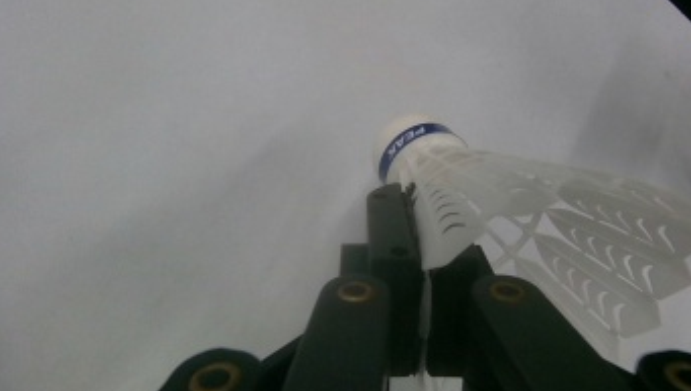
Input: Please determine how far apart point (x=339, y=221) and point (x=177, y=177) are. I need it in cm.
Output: Straight line: 6 cm.
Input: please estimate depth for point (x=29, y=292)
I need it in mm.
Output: The camera is 117 mm from point (x=29, y=292).
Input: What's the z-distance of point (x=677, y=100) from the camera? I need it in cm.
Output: I'd say 28 cm.
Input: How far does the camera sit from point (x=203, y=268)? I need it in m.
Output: About 0.13 m from the camera.
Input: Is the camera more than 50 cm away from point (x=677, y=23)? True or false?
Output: false
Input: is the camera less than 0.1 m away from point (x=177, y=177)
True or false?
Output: false
